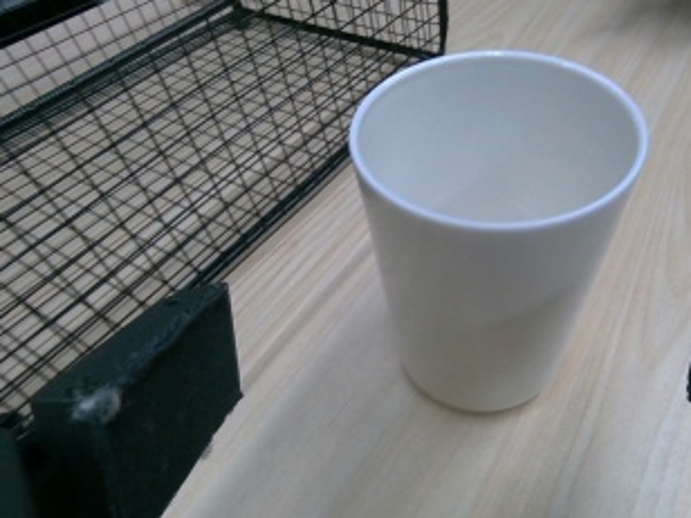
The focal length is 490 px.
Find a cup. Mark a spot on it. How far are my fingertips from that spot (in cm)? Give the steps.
Where the fingertips would meet: at (461, 301), depth ~ 11.4 cm
Cup: at (501, 135), depth ~ 15.3 cm
Forward = object depth - fingertip depth = 15.3 - 11.4 = 3.9 cm
Right of the fingertips ~ 1.6 cm
Down from the fingertips ~ -5.0 cm
Straight-line distance = sqrt(forward**2 + right**2 + down**2) = sqrt(3.9**2 + 1.6**2 + (-5.0)**2) = 6.5 cm
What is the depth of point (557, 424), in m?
0.172
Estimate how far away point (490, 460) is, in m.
0.166
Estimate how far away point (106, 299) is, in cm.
21.9
